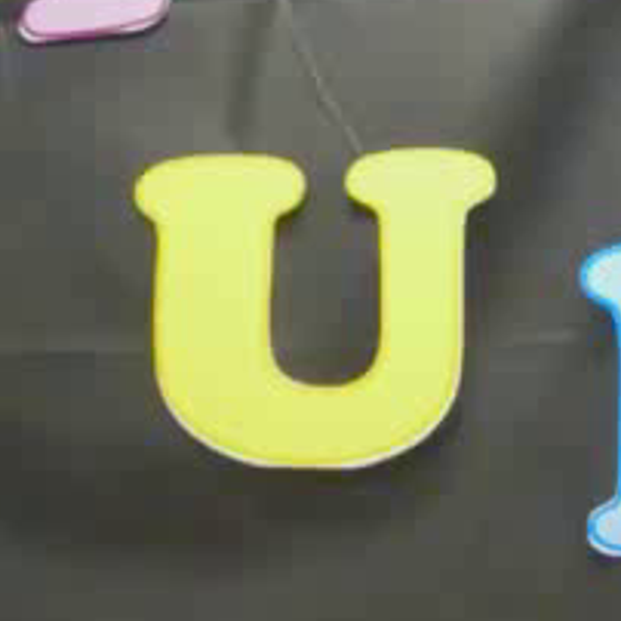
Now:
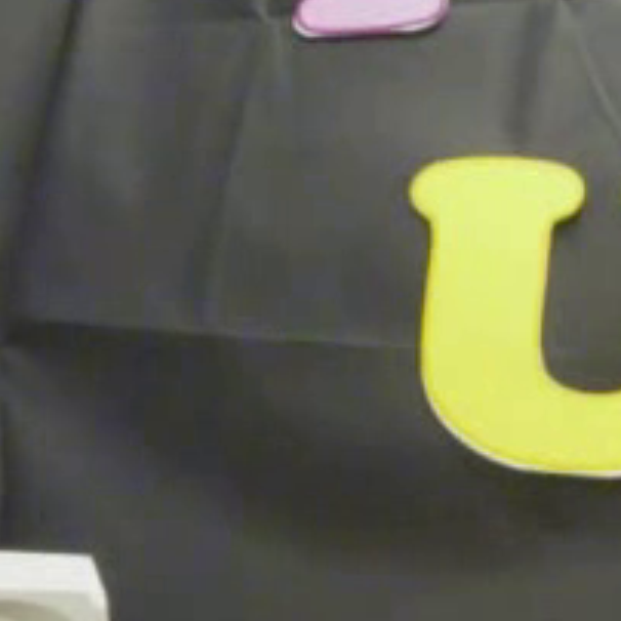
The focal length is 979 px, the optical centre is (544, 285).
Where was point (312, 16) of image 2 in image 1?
[37, 21]
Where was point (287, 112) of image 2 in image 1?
[14, 119]
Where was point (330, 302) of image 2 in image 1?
[65, 310]
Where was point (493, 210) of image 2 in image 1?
[217, 208]
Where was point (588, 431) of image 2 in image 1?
[323, 424]
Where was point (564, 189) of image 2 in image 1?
[285, 183]
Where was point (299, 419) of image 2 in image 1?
[42, 430]
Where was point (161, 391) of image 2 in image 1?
out of view
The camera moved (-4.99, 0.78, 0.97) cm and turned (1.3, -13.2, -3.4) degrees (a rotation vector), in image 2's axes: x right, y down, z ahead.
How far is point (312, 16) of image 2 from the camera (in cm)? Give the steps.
In image 1: (37, 21)
Lens distortion: too large to triangulate
Depth ≈ 104.9 cm
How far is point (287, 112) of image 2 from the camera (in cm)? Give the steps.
In image 1: (14, 119)
Lens distortion: too large to triangulate
Depth ≈ 102.7 cm
